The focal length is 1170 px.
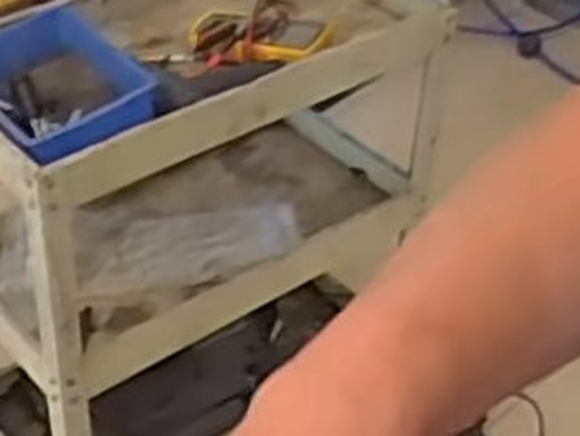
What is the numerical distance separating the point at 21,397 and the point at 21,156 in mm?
726

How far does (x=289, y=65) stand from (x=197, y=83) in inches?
4.72

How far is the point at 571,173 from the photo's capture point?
42.2cm

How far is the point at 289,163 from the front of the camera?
1.902 meters

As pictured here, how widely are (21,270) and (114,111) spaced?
39.6 cm

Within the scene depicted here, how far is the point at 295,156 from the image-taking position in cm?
191.3

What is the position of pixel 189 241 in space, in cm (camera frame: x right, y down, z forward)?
(-15.3, 3.6, 177.7)

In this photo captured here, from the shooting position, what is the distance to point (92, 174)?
1.276 metres

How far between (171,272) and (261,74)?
371mm

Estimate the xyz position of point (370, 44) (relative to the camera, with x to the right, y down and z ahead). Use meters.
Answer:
(0.105, -0.228, 1.546)

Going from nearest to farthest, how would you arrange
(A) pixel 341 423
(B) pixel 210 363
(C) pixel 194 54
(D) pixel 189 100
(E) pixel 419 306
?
1. (A) pixel 341 423
2. (E) pixel 419 306
3. (D) pixel 189 100
4. (C) pixel 194 54
5. (B) pixel 210 363

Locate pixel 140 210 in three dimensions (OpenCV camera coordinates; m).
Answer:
(-0.233, -0.011, 1.819)

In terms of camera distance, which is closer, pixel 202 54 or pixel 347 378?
pixel 347 378

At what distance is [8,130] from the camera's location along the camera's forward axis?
4.288ft

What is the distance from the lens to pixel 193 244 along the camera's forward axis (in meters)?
1.768

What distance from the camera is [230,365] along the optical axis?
181.2cm

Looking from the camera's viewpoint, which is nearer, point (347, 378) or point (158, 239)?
point (347, 378)

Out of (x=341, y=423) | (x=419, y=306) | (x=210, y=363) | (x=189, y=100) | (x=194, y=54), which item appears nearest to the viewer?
(x=341, y=423)

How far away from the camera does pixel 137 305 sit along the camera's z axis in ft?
5.386

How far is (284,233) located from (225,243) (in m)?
0.099

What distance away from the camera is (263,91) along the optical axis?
56.50 inches

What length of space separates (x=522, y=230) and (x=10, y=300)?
1271 mm

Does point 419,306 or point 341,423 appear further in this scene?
point 419,306
